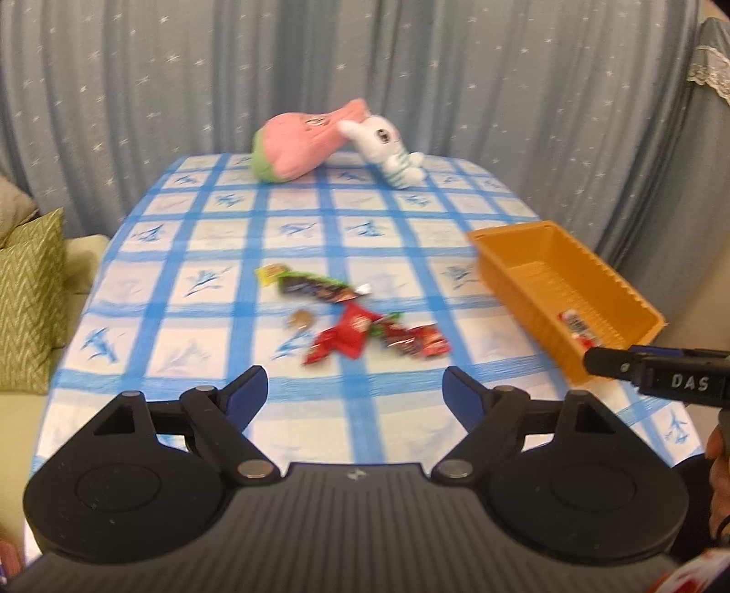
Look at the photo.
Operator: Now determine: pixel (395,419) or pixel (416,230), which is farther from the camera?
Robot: pixel (416,230)
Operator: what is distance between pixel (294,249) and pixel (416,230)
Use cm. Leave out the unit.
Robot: 20.5
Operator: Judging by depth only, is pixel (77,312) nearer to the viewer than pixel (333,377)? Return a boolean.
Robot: false
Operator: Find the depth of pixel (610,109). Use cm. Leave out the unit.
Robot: 82.7
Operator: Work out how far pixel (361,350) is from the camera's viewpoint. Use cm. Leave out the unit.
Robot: 36.1
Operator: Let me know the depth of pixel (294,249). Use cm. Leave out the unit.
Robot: 48.3
